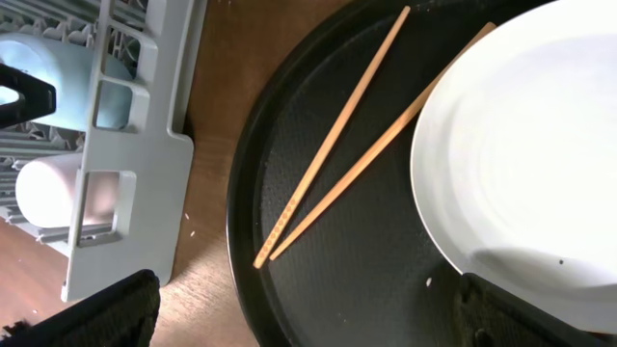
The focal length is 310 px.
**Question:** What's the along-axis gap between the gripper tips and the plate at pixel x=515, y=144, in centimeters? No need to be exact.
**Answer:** roughly 12 centimeters

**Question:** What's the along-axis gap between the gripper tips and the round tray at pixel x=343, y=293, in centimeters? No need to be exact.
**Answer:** roughly 12 centimeters

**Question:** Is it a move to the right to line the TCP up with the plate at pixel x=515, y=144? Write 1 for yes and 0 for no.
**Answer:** 1

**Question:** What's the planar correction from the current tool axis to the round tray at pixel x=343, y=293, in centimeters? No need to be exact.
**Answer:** right: 3 centimeters, then down: 12 centimeters

